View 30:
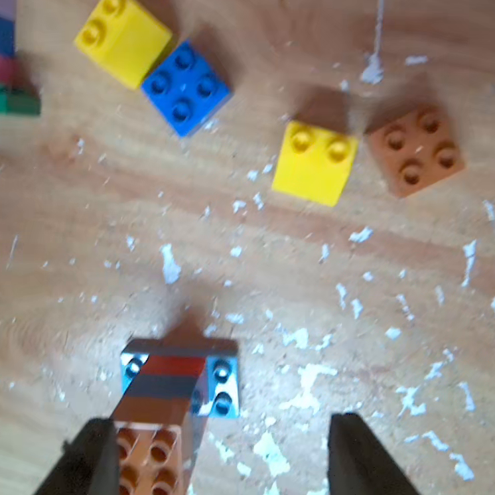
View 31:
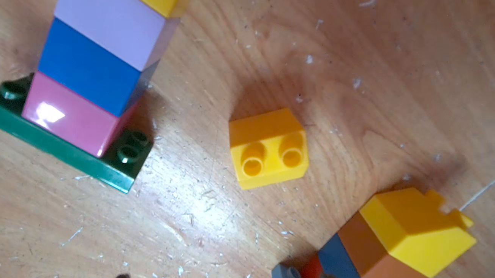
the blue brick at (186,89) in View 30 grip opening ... 3.4 cm
